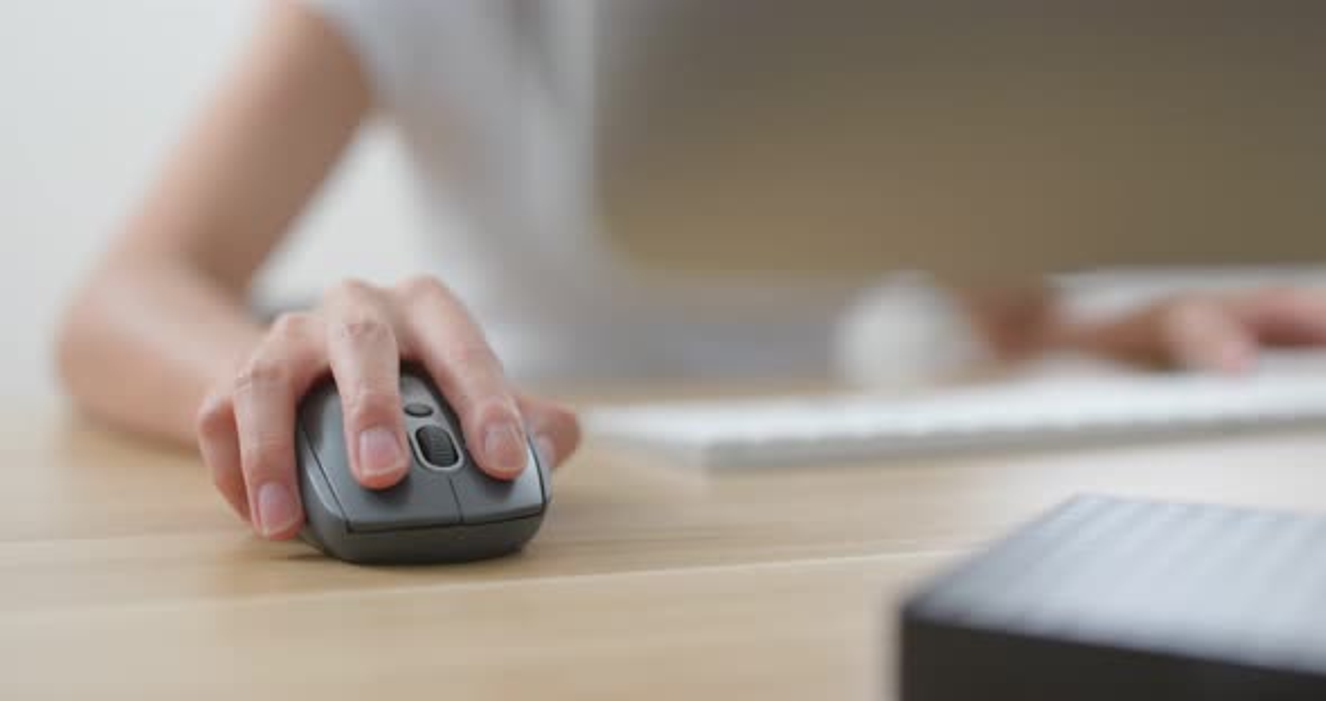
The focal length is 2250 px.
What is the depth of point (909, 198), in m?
0.71
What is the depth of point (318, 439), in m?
0.57
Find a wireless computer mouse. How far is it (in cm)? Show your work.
Pixel: (421, 497)
Edges: (297, 459), (542, 520)
Size in pixels = √((542 − 297)² + (520 − 459)²) = 252 px
Physical size ≈ 6.3 cm
Distance from the camera = focal length × physical size / size in pixels = 2250 × 6.3 / 252 = 56.2 cm
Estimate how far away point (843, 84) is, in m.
0.68
